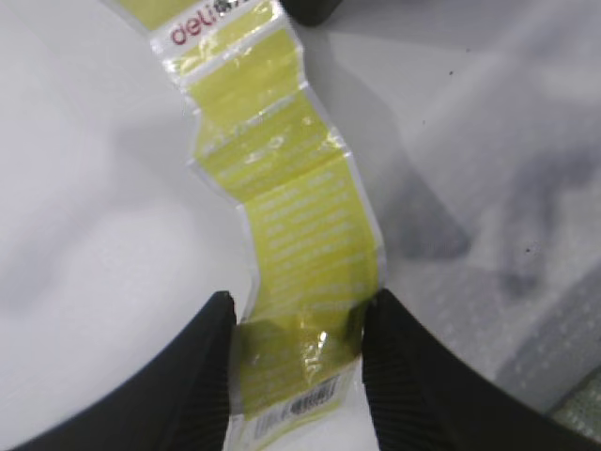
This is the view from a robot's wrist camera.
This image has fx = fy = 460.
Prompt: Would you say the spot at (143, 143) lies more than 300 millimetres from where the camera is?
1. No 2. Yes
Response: 1.

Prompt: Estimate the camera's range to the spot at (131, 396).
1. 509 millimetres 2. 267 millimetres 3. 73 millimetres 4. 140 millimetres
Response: 3.

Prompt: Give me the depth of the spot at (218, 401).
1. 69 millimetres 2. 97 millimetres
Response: 2.

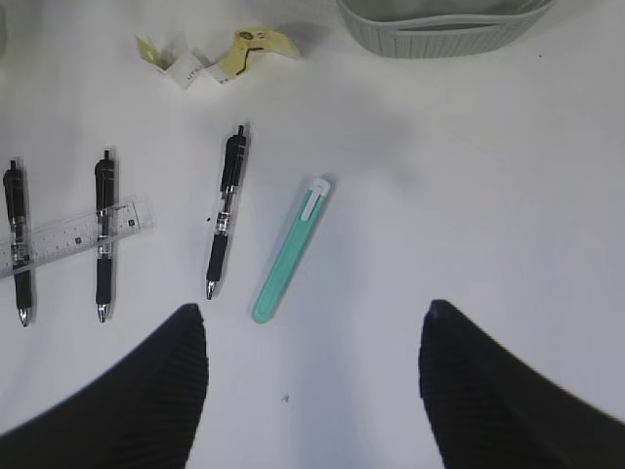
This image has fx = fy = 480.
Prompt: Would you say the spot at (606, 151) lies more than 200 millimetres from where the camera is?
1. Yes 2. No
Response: 1.

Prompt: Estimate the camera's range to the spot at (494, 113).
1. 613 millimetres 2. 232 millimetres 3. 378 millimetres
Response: 3.

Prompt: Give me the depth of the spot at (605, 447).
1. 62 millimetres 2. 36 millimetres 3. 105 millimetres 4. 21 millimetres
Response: 1.

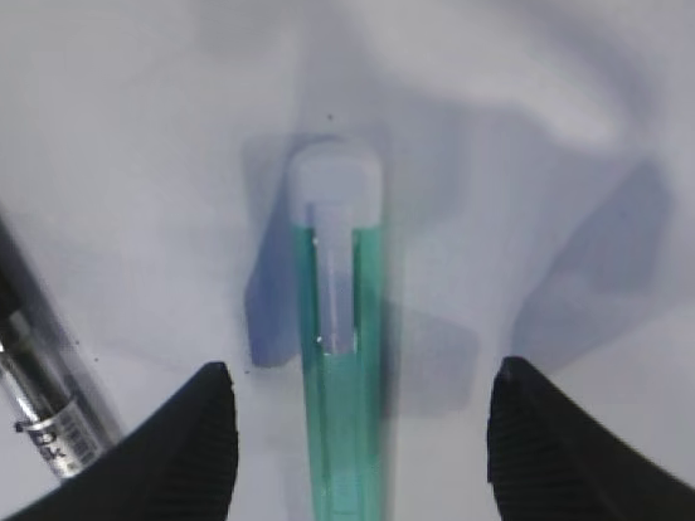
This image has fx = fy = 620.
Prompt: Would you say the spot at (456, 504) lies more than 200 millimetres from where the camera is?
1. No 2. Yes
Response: 1.

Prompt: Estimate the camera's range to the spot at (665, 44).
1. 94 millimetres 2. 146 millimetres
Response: 1.

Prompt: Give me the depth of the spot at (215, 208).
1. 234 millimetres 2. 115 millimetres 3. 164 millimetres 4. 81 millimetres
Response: 2.

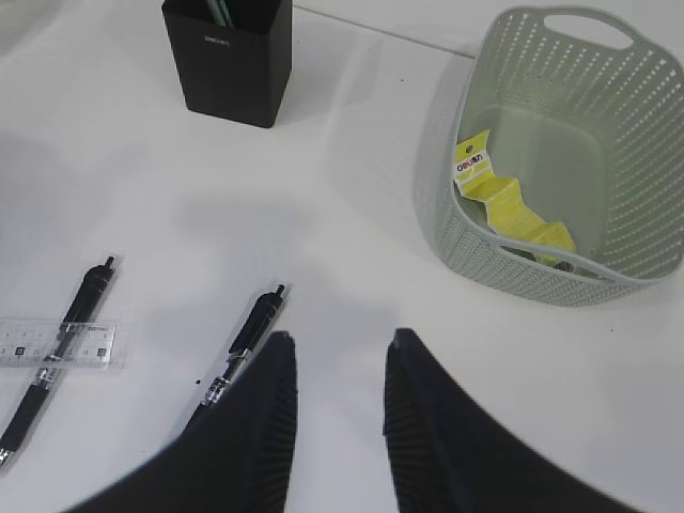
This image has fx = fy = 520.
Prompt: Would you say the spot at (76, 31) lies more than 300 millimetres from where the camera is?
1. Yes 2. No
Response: 1.

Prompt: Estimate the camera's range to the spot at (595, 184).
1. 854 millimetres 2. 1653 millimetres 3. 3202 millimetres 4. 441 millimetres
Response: 4.

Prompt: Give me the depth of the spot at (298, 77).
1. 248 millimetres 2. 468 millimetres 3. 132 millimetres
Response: 2.

